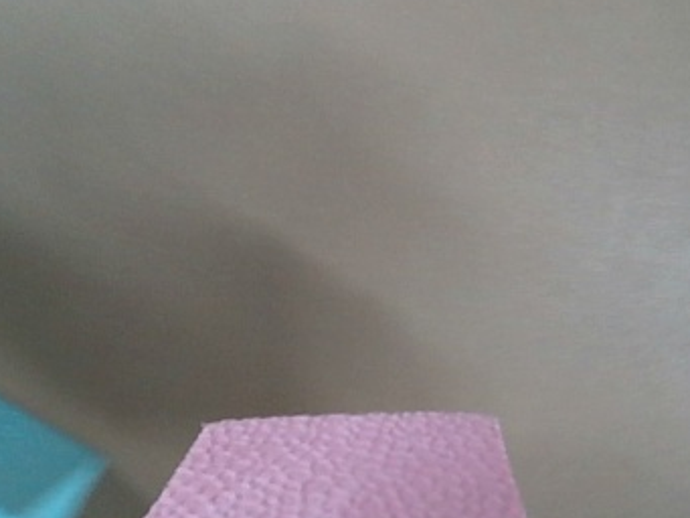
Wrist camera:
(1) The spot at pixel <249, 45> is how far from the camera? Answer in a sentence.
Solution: The distance from the camera to the spot at pixel <249, 45> is 26.2cm.
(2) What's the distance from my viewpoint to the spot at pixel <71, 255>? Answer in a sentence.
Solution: Along the camera's viewing axis, the spot at pixel <71, 255> is 27.9cm out.
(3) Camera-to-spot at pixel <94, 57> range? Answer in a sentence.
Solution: From where the picture was taken, the spot at pixel <94, 57> is about 27.0cm away.
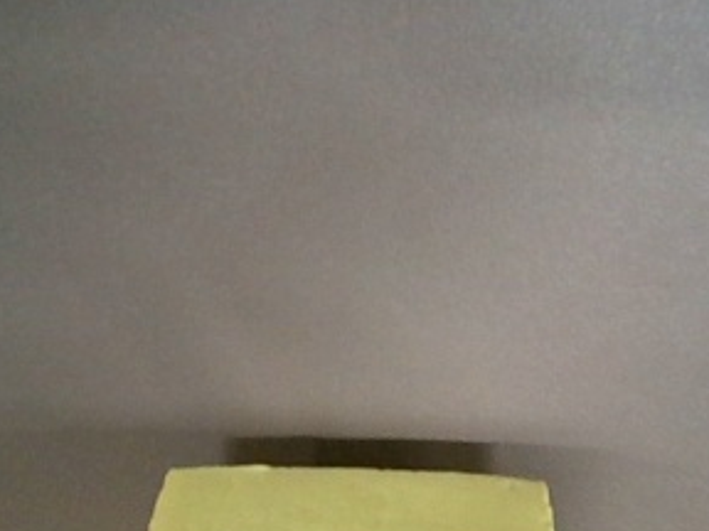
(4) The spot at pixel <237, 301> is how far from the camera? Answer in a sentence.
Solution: The distance from the camera to the spot at pixel <237, 301> is 15.9cm.
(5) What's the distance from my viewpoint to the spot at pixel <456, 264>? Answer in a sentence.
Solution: Along the camera's viewing axis, the spot at pixel <456, 264> is 15.3cm out.
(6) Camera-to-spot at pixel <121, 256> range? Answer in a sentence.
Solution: From where the picture was taken, the spot at pixel <121, 256> is about 15.7cm away.
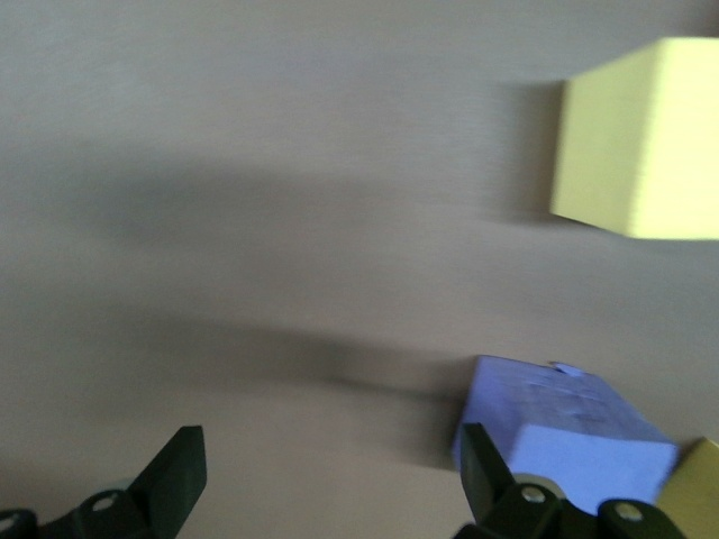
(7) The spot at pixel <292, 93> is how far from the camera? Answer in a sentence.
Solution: The distance from the camera to the spot at pixel <292, 93> is 19.1cm.
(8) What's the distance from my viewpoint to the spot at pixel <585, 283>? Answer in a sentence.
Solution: Along the camera's viewing axis, the spot at pixel <585, 283> is 20.9cm out.
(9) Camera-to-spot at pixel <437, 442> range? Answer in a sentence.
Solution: From where the picture was taken, the spot at pixel <437, 442> is about 23.1cm away.
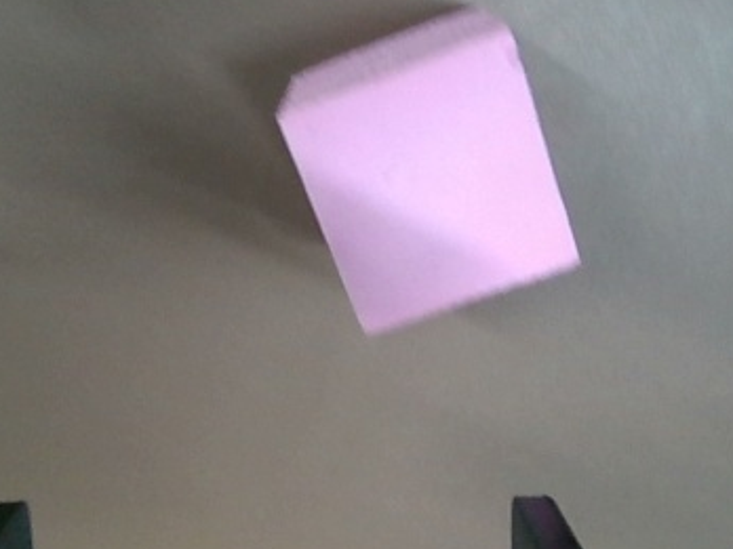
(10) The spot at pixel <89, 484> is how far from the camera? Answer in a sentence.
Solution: The distance from the camera to the spot at pixel <89, 484> is 30.8cm.
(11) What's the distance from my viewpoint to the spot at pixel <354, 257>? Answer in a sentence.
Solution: Along the camera's viewing axis, the spot at pixel <354, 257> is 20.9cm out.
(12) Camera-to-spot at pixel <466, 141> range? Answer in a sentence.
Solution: From where the picture was taken, the spot at pixel <466, 141> is about 19.7cm away.
